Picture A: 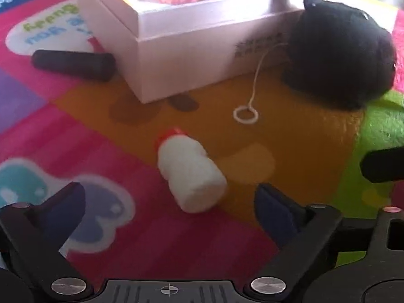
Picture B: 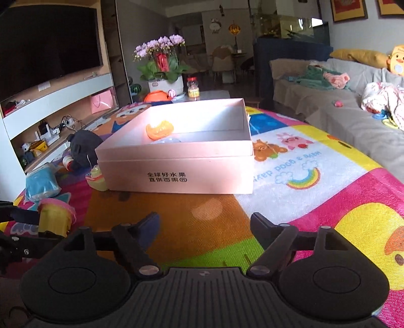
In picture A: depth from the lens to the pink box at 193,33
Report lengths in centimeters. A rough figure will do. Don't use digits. Twenty-two centimetres
